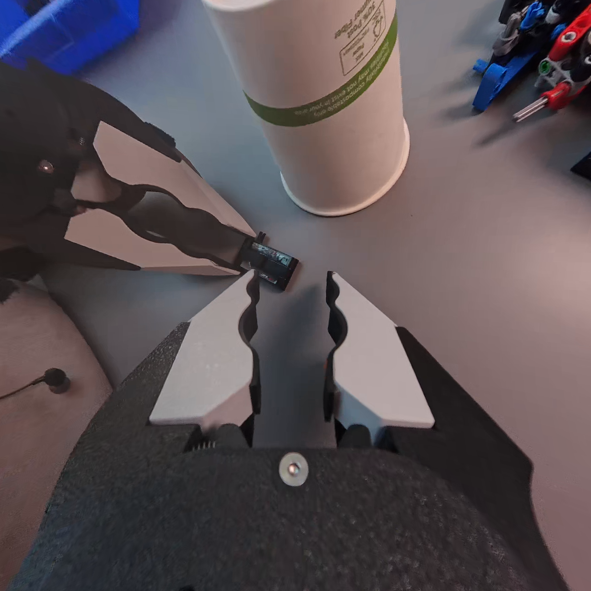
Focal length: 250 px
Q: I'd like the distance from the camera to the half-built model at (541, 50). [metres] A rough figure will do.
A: The depth is 0.14m.
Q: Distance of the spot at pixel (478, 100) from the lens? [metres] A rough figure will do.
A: About 0.14m from the camera.
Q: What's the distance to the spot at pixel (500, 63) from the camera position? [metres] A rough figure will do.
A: 0.14m or so.
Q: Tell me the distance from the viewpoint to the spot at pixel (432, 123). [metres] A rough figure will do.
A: That's 0.16m.
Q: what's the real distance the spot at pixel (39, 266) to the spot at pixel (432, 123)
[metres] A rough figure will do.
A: My estimate is 0.40m.
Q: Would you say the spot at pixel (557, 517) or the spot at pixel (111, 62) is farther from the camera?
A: The spot at pixel (111, 62) is the farther one.
